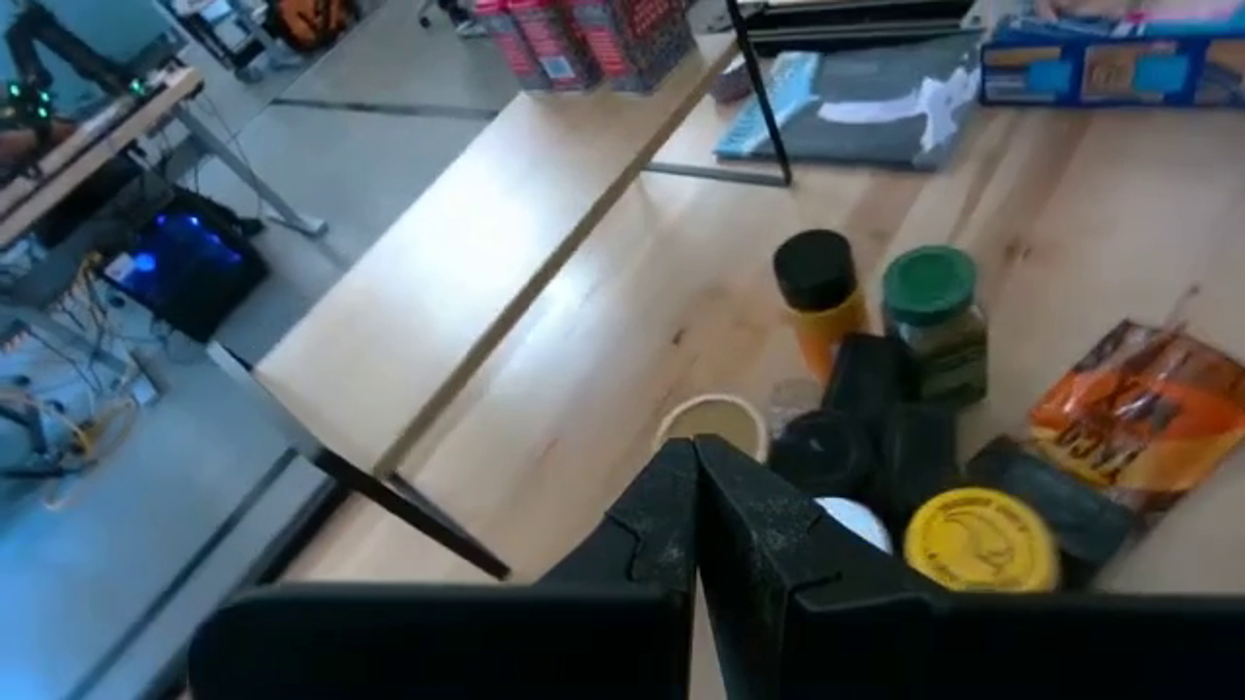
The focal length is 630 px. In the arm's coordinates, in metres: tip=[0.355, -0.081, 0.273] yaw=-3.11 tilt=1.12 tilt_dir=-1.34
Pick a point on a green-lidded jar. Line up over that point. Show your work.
Green-lidded jar: at (936, 319)
Where the gripper would land: below the picture
Error right in the picture ≈ 0.083 m
Error up in the picture ≈ 0.161 m
Picture right, in the arm's axes = (cos(yaw), sin(yaw)) = (cos(-3.11), sin(-3.11)) = (-1.000, -0.032)
Picture up, in the arm's axes = (-sin(yaw), cos(yaw)) = (0.032, -1.000)
Move = error right × picture right + error up × picture up = 0.083 × (-1.000, -0.032) + 0.161 × (0.032, -1.000) = (-0.078, -0.164) m
Goal = tip + move = (0.355, -0.081) + (-0.078, -0.164) = (0.277, -0.245) m
Distance to move = √((-0.078)² + (-0.164)²) = 0.182 m
Lined up before moving (within 0.02 m)? 0.182 ≥ 0.02, so no
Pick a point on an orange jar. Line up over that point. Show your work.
Orange jar: at (814, 269)
Where the gripper would land: below the picture
Error right in the picture ≈ 0.035 m
Error up in the picture ≈ 0.208 m
Picture right, in the arm's axes = (cos(yaw), sin(yaw)) = (cos(-3.11), sin(-3.11)) = (-1.000, -0.032)
Picture up, in the arm's axes = (-sin(yaw), cos(yaw)) = (0.032, -1.000)
Move = error right × picture right + error up × picture up = 0.035 × (-1.000, -0.032) + 0.208 × (0.032, -1.000) = (-0.028, -0.209) m
Goal = tip + move = (0.355, -0.081) + (-0.028, -0.209) = (0.327, -0.290) m
Distance to move = √((-0.028)² + (-0.209)²) = 0.211 m
Lined up before moving (within 0.02 m)? 0.211 ≥ 0.02, so no
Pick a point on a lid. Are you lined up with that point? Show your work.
Lid: at (979, 543)
Where the gripper would land: below the picture
Error right in the picture ≈ 0.063 m
Error up in the picture ≈ 0.045 m
Picture right, in the arm's axes = (cos(yaw), sin(yaw)) = (cos(-3.11), sin(-3.11)) = (-1.000, -0.032)
Picture up, in the arm's axes = (-sin(yaw), cos(yaw)) = (0.032, -1.000)
Move = error right × picture right + error up × picture up = 0.063 × (-1.000, -0.032) + 0.045 × (0.032, -1.000) = (-0.062, -0.047) m
Goal = tip + move = (0.355, -0.081) + (-0.062, -0.047) = (0.293, -0.128) m
Distance to move = √((-0.062)² + (-0.047)²) = 0.078 m
Lined up (within 0.02 m)? 0.078 ≥ 0.02, so no
